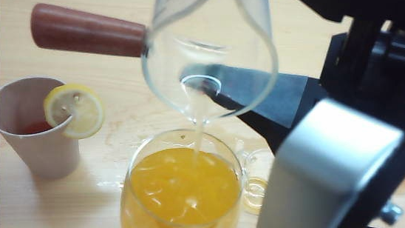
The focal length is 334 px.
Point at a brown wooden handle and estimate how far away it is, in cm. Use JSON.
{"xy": [87, 30], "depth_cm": 14.2}
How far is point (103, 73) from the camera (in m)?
0.480
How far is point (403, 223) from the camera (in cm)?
44.8
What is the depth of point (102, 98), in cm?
45.5
